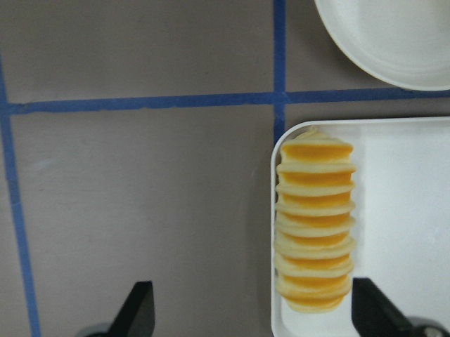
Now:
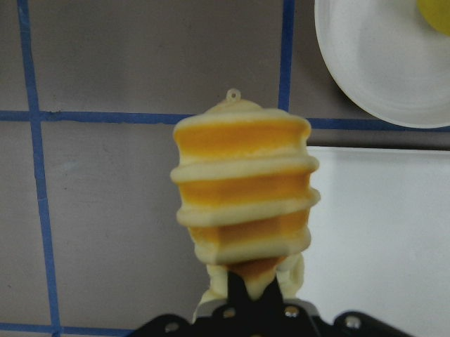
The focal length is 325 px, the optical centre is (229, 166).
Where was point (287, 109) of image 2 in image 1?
[283, 81]
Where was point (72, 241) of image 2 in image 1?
[52, 250]
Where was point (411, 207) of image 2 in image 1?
[429, 184]
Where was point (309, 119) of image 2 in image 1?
[309, 93]
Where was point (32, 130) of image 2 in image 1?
[1, 125]
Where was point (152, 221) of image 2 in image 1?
[142, 220]
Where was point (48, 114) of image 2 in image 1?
[19, 106]
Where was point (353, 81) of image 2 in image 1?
[355, 45]
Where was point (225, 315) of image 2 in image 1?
on the gripper
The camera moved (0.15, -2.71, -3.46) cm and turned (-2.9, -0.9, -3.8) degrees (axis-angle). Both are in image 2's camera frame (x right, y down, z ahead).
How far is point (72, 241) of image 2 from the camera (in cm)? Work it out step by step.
In image 1: (52, 250)
Lens distortion: small
With the camera's turn undone = (52, 250) rotated by (2.9, 0.9, 3.8) degrees = (56, 221)
Disparity in y = 221 - 241 = -20 px
Pixels from centre = 221 - 166 = 55 px
Depth = (focal length × move down - pixels from centre × move ahead) / disparity = (325 × (-2.71) - 55 × (-3.46)) / (-20) = (-880.75 - (-190.3)) / (-20) = -690.45 / (-20) = 34.5 cm
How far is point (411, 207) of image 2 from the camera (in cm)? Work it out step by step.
In image 1: (429, 184)
Lens distortion: small
With the camera's turn undone = (429, 184) rotated by (2.9, 0.9, 3.8) degrees = (434, 181)
Disparity in y = 181 - 207 = -26 px
Pixels from centre = 181 - 166 = 15 px
Depth = (focal length × move down - pixels from centre × move ahead) / disparity = (325 × (-2.71) - 15 × (-3.46)) / (-26) = (-880.75 - (-51.9)) / (-26) = -828.85 / (-26) = 31.9 cm
